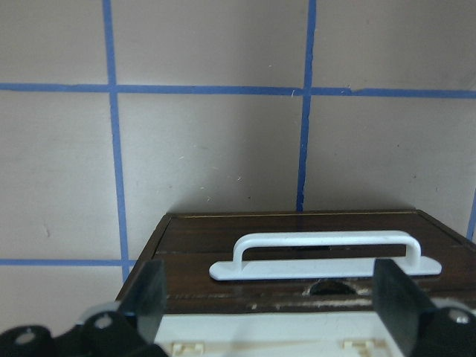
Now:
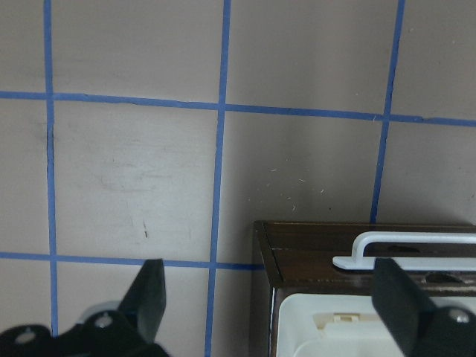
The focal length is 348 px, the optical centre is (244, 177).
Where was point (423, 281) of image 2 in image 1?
[305, 293]
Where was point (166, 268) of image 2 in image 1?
[75, 267]
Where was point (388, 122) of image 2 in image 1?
[310, 96]
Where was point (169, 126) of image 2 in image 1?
[57, 114]
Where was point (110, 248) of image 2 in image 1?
[12, 250]
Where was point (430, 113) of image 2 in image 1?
[359, 83]
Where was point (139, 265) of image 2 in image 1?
[46, 266]
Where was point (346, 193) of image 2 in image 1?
[267, 179]
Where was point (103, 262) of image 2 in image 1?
[7, 264]
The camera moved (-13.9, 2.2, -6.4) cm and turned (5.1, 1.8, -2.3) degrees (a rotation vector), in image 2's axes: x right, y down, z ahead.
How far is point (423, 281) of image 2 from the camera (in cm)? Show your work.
In image 1: (305, 293)
Lens distortion: small
With the camera's turn undone = (305, 293) rotated by (-5.1, -1.8, 2.3) degrees = (290, 330)
Parallax in x = 290 - 423 = -133 px
Pixels from centre = 290 - 244 = 46 px
Depth = (focal length * move right - pixels from centre * move ahead) / parallax = (348 * (-13.9) - 46 * (-6.4)) / (-133) = (-4837.2 - (-294.4)) / (-133) = -4542.8 / (-133) = 34.2 cm
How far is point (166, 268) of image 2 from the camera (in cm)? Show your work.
In image 1: (75, 267)
Lens distortion: small
With the camera's turn undone = (75, 267) rotated by (-5.1, -1.8, 2.3) degrees = (52, 295)
Parallax in x = 52 - 166 = -114 px
Pixels from centre = 52 - 244 = -192 px
Depth = (focal length * move right - pixels from centre * move ahead) / parallax = (348 * (-13.9) - (-192) * (-6.4)) / (-114) = (-4837.2 - 1228.8) / (-114) = -6066 / (-114) = 53.2 cm
